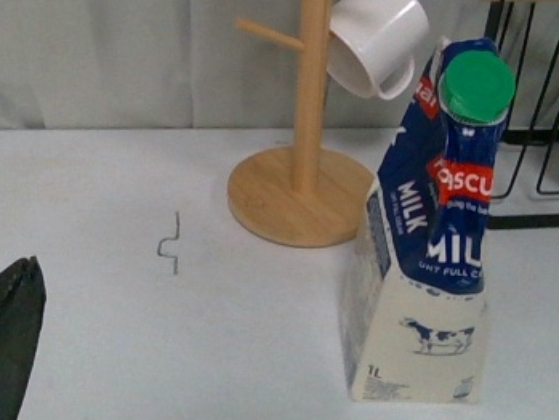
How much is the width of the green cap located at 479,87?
1.2 inches

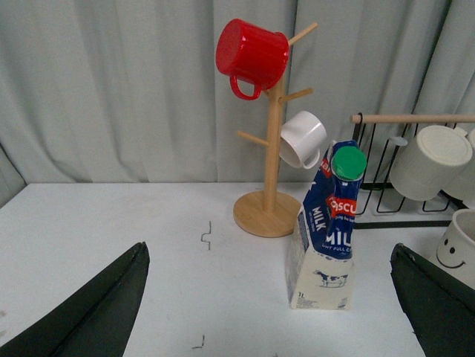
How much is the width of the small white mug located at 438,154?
3.1 inches

